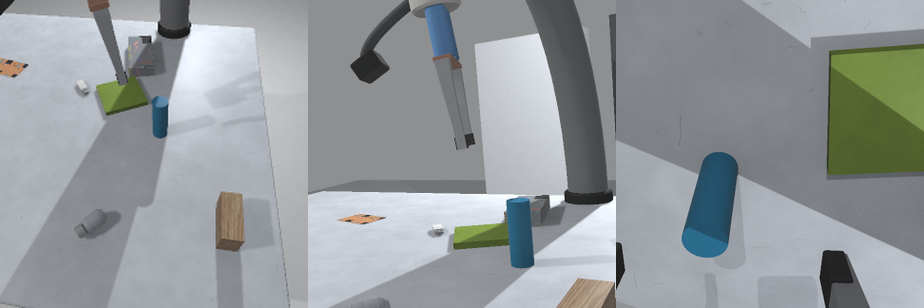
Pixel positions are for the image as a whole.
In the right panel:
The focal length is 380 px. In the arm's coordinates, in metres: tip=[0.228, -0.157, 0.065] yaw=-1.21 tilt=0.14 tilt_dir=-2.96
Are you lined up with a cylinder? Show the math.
Cylinder: pixel (711, 207)
Going straight down, the gripper lands at: (745, 99)
Error right in the image: about -0.016 m
Error up in the image: about -0.043 m
Image right, in the arm's axes = (cos(yaw), sin(yaw)) = (cos(-1.21), sin(-1.21)) = (0.353, -0.936)
Image up, in the arm's axes = (-sin(yaw), cos(yaw)) = (0.936, 0.353)
Move = error right * image right + error up * image up = -0.016 * (0.353, -0.936) + (-0.043) * (0.936, 0.353) = (-0.046, 0.000) m
New position = tip + move = (0.228, -0.157) + (-0.046, 0.000) = (0.182, -0.157) m
Length of the move = sqrt((-0.046)^2 + 0.000^2) = 0.046 m
Lined up (within 0.02 m)? 0.046 >= 0.02, so no
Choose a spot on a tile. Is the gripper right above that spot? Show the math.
Tile: pixel (900, 106)
Going straight down, the gripper lands at: (745, 99)
Error right in the image: about 0.102 m
Error up in the image: about 0.003 m
Image right, in the arm's axes = (cos(yaw), sin(yaw)) = (cos(-1.21), sin(-1.21)) = (0.353, -0.936)
Image up, in the arm's axes = (-sin(yaw), cos(yaw)) = (0.936, 0.353)
Move = error right * image right + error up * image up = 0.102 * (0.353, -0.936) + 0.003 * (0.936, 0.353) = (0.039, -0.094) m
New position = tip + move = (0.228, -0.157) + (0.039, -0.094) = (0.267, -0.251) m
Length of the move = sqrt(0.039^2 + (-0.094)^2) = 0.102 m
Lined up (within 0.02 m)? 0.102 >= 0.02, so no
